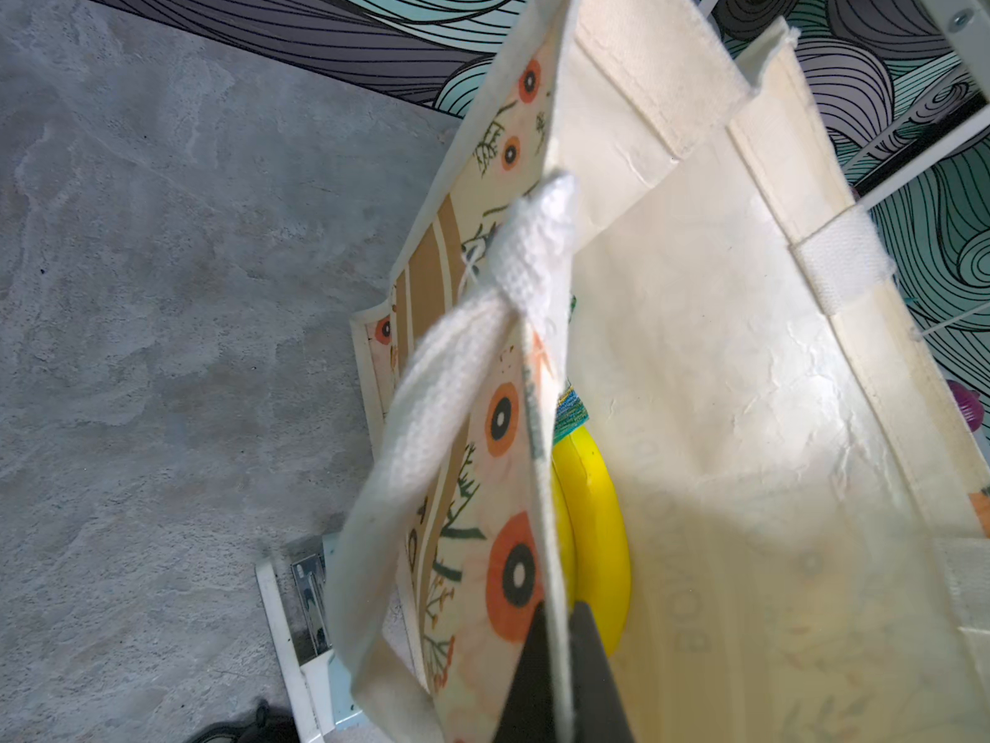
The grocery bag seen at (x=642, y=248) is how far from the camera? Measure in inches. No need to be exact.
Approx. 9 inches.
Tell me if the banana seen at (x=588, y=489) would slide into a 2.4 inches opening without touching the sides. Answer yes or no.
Yes.
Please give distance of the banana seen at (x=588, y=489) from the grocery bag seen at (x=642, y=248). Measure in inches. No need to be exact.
Approx. 6 inches.
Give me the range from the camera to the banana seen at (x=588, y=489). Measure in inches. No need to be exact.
Approx. 12 inches.
